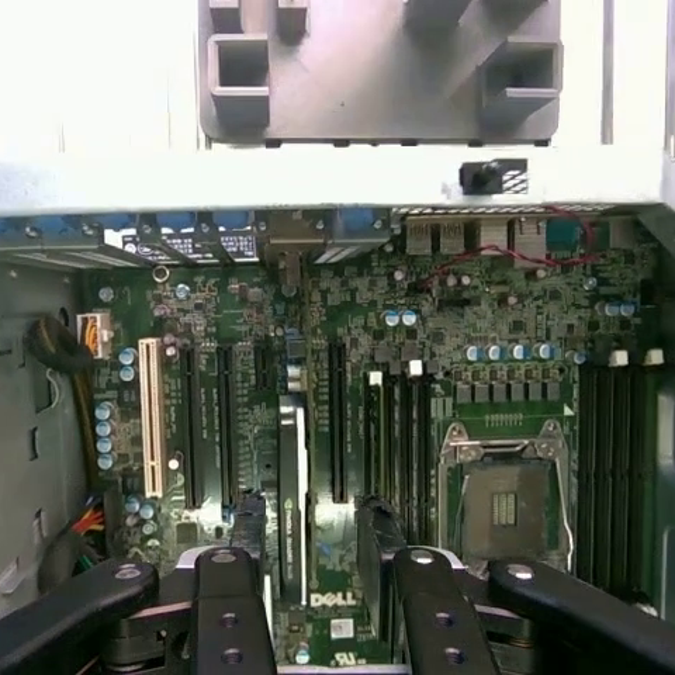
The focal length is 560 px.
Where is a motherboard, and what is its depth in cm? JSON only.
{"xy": [415, 371], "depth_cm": 29.2}
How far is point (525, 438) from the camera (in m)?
0.313
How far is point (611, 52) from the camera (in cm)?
32.6
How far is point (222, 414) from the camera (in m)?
0.308
